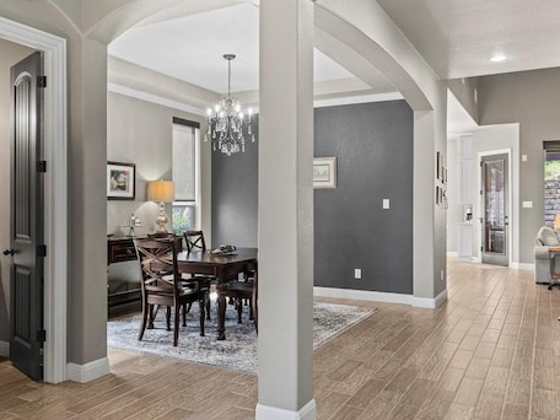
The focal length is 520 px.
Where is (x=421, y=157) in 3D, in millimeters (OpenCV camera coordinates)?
(1775, -660, 6737)

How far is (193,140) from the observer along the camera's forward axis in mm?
7866

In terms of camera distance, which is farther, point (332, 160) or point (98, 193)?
point (332, 160)

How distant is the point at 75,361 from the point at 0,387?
1.70 feet

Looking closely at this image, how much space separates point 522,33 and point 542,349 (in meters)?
2.98

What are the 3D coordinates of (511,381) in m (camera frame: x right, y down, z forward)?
(1.64, 1.22, 3.89)

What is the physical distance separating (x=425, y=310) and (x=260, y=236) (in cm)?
412

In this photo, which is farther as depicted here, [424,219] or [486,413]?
[424,219]

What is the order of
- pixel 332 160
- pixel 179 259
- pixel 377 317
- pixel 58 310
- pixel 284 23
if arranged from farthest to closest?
pixel 332 160, pixel 377 317, pixel 179 259, pixel 58 310, pixel 284 23

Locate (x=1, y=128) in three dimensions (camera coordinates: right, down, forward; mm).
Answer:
(-2359, -693, 4216)

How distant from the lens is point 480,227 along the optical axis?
11567mm

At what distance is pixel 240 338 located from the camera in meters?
4.88

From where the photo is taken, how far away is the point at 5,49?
4143mm

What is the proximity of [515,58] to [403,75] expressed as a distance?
1731mm

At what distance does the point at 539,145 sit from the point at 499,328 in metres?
6.33

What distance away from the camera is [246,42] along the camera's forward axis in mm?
5444

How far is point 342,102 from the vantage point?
7322mm

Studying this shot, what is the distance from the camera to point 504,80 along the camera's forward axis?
1077cm

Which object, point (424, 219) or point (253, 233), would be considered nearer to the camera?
point (424, 219)

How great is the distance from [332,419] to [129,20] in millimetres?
2972

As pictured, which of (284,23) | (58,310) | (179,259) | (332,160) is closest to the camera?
(284,23)

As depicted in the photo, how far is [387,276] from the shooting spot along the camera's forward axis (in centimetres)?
709

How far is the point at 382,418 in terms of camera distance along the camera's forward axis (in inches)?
124
